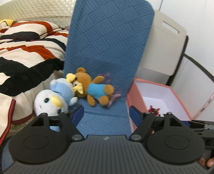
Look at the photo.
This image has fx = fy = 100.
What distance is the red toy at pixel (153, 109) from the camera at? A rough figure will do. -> 41 cm
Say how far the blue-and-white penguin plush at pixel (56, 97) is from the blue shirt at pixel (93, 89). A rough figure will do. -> 17 cm
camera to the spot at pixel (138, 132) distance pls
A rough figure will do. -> 7 cm
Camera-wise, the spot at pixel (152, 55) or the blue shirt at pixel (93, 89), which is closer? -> the blue shirt at pixel (93, 89)
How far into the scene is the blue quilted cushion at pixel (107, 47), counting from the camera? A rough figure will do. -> 42 cm
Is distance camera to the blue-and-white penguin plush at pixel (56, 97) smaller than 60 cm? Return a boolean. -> true
